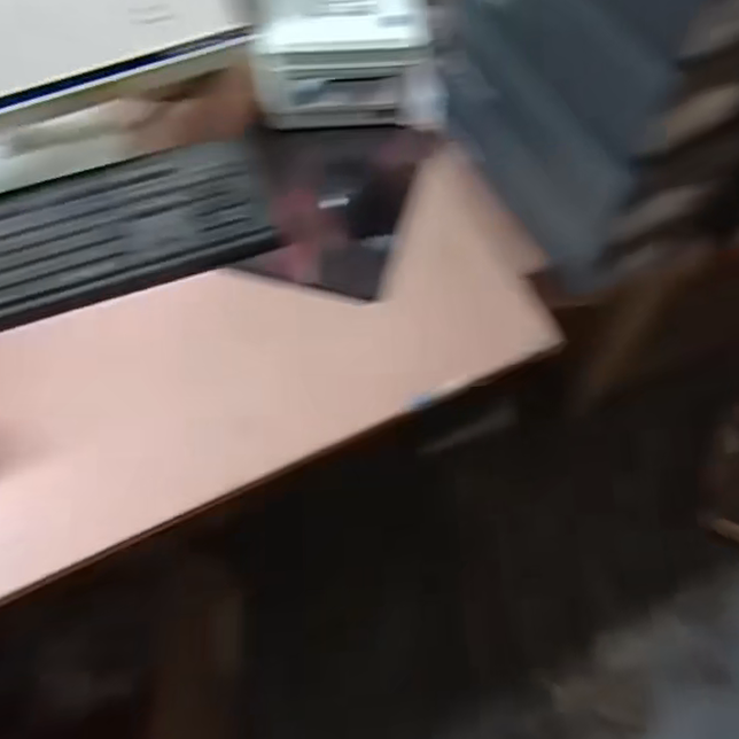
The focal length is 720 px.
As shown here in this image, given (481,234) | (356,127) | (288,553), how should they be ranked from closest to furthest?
(481,234)
(356,127)
(288,553)

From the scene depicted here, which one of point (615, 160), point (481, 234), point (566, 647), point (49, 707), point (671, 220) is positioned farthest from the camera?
point (566, 647)

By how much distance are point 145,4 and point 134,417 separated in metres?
0.502

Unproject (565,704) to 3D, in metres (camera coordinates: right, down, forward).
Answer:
(0.332, 0.565, 1.215)

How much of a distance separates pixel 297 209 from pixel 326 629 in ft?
1.758

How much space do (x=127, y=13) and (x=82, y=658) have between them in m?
0.883

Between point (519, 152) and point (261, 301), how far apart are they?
12.21 inches

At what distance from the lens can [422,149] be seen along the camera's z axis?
2.809ft

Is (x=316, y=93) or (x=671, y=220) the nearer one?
(x=671, y=220)

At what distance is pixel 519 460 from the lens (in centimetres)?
129.9

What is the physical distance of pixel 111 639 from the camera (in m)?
1.109

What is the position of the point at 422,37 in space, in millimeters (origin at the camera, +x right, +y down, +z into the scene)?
(58, -358, 766)

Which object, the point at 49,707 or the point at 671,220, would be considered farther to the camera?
the point at 49,707

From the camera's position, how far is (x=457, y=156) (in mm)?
817

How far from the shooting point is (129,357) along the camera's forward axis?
757 millimetres

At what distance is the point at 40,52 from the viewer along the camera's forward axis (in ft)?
2.598

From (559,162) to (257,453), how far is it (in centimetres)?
42.9

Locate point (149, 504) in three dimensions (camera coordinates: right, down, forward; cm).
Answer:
(-22.7, 13.9, 76.5)

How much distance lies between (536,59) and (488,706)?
3.445 ft

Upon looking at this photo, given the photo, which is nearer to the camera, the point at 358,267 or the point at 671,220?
the point at 671,220

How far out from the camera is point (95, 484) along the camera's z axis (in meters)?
0.749

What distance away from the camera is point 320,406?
2.569 ft

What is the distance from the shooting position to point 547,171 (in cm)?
68.7
